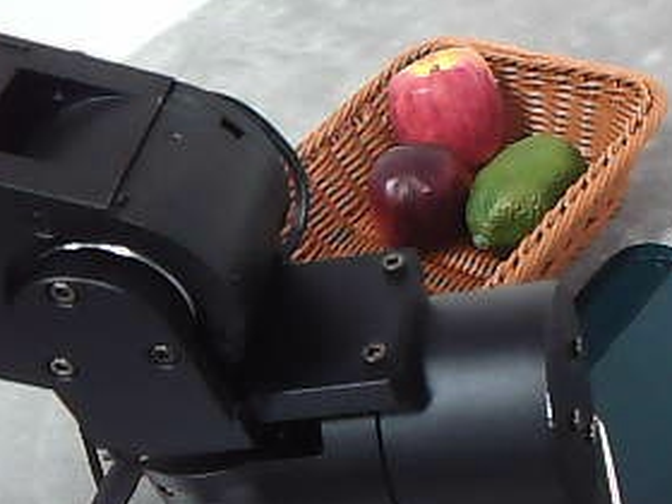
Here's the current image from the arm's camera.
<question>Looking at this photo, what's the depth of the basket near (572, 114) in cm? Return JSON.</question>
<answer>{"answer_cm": 63.3}</answer>
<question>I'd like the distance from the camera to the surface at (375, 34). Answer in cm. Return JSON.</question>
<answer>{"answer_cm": 85.6}</answer>
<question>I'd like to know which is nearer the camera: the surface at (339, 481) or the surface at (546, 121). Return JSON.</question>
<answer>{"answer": "surface at (339, 481)"}</answer>
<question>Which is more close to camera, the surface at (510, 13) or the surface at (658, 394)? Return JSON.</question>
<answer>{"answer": "surface at (658, 394)"}</answer>
